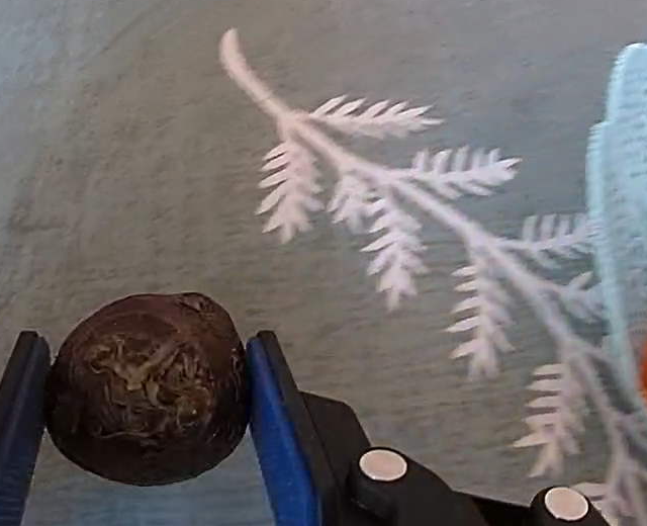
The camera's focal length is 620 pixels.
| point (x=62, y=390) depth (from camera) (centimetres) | 10.5 |
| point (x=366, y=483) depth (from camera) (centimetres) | 8.2 |
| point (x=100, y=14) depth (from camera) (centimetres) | 25.6 |
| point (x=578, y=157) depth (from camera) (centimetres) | 22.9 |
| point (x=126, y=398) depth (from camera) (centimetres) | 10.4 |
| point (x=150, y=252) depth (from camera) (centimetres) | 19.0 |
